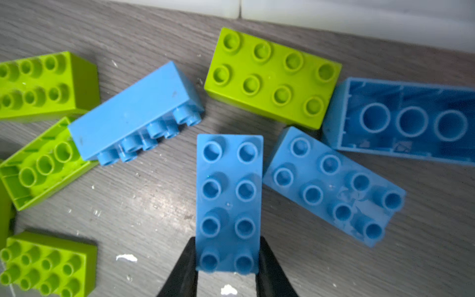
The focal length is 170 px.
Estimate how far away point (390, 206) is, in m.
0.079
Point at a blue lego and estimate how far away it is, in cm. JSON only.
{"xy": [144, 113], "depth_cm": 8.0}
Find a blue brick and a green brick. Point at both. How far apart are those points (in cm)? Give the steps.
Blue brick: at (228, 155), depth: about 7.9 cm
Green brick: at (268, 78), depth: about 8.4 cm
Offset in the image plane: about 4.2 cm
Depth offset = 8.4 - 7.9 = 0.5 cm
Straight-line distance = sqrt(offset in the image plane^2 + depth offset^2) = sqrt(4.2^2 + 0.5^2) = 4.2 cm
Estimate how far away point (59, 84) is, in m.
0.097
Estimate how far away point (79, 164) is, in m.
0.111
